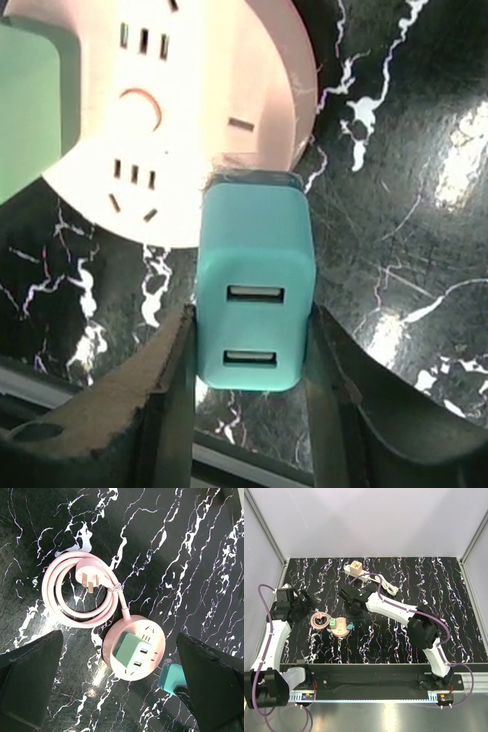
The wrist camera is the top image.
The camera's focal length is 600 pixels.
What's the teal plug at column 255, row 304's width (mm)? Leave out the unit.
25
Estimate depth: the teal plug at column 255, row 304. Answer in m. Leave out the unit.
0.130
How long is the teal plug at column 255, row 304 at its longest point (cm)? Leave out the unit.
5.4
